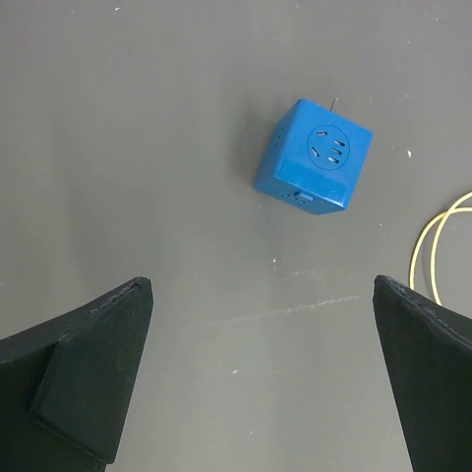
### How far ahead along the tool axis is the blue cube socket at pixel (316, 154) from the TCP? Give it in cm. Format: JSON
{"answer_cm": 12.7}

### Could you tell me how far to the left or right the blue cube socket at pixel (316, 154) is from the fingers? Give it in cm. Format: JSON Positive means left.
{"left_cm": -3.6}

